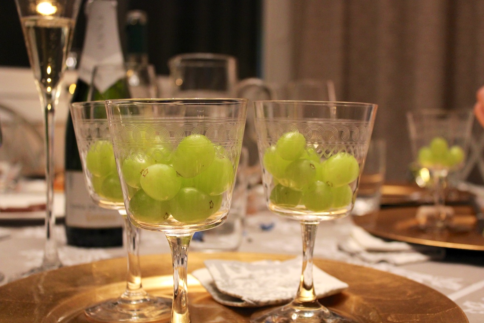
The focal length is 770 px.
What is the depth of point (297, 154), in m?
0.589
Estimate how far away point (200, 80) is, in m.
0.978
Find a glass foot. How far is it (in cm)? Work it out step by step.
Pixel: (36, 271)
Endpoints: (8, 279), (61, 263)
Apparent span = √((61 - 8)² + (279 - 263)²) = 55 px
Real span ≈ 5.1 cm
Distance = focal length × real span / apparent span = 770 × 5.1 / 55 = 71.4 cm
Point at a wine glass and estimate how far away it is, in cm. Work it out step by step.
Pixel: (439, 152)
Endpoints: (437, 231), (440, 110)
Apparent span = √((440 - 437)² + (231 - 110)²) = 121 px
Real span ≈ 13.6 cm
Distance = focal length × real span / apparent span = 770 × 13.6 / 121 = 86.5 cm
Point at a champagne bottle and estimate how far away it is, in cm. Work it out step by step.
Pixel: (137, 37)
Endpoints: (136, 10), (137, 63)
Apparent span = √((137 - 136)² + (63 - 10)²) = 53 px
Real span ≈ 7.5 cm
Distance = focal length × real span / apparent span = 770 × 7.5 / 53 = 109.0 cm
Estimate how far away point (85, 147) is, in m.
0.631
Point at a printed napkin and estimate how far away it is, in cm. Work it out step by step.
Pixel: (261, 282)
Endpoints: (191, 273), (347, 284)
Apparent span = √((347 - 191)² + (284 - 273)²) = 156 px
Real span ≈ 12.8 cm
Distance = focal length × real span / apparent span = 770 × 12.8 / 156 = 63.2 cm
